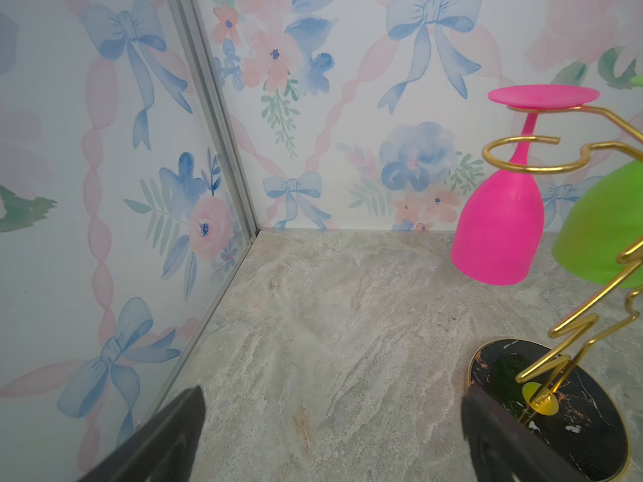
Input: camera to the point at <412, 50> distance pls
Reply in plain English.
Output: The camera is 462 millimeters from the point at <412, 50>.
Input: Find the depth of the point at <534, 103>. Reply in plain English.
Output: 201 millimeters, roughly.
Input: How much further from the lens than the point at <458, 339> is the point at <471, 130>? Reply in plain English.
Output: My estimate is 114 millimeters.
